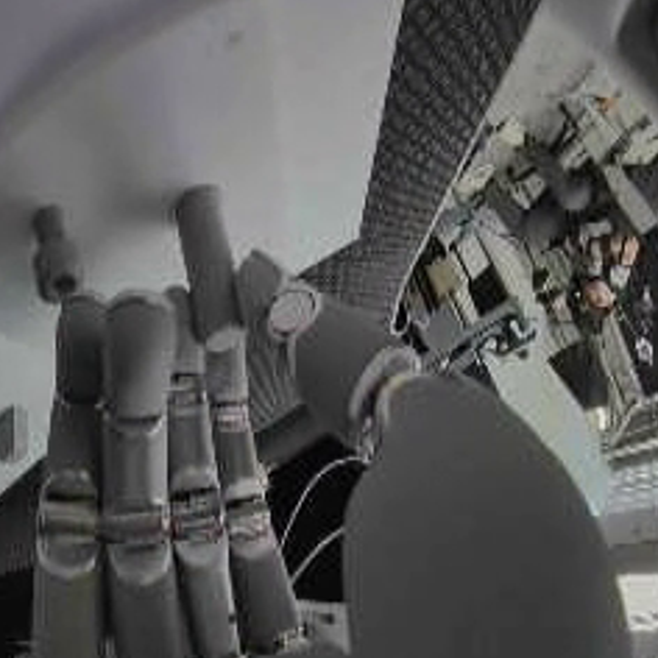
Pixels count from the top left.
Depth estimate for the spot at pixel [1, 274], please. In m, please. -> 0.087 metres, roughly.
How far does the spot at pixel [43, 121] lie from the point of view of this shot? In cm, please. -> Roughly 6.8 centimetres from the viewpoint.
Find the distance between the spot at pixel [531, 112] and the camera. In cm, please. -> I'd estimate 192.3 centimetres.
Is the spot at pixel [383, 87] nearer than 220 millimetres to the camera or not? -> Yes
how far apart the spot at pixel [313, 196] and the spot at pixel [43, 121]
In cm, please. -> 12.2 centimetres
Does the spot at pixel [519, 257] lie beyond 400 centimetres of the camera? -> No
